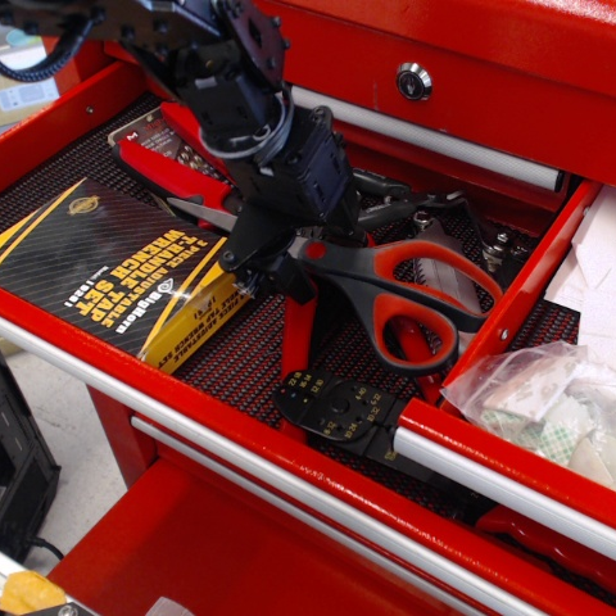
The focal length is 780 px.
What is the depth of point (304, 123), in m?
0.330
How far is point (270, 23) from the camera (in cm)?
32.1
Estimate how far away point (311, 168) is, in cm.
33.0
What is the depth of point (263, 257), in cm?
37.0
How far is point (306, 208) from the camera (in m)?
0.354
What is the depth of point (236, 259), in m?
0.358
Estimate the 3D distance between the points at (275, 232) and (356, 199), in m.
0.076
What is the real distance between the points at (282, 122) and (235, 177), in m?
0.041
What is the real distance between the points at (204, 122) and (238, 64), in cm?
3.2
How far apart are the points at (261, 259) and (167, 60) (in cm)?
9.8
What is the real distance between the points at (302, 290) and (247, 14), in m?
0.146
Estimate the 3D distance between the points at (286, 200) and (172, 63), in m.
0.075
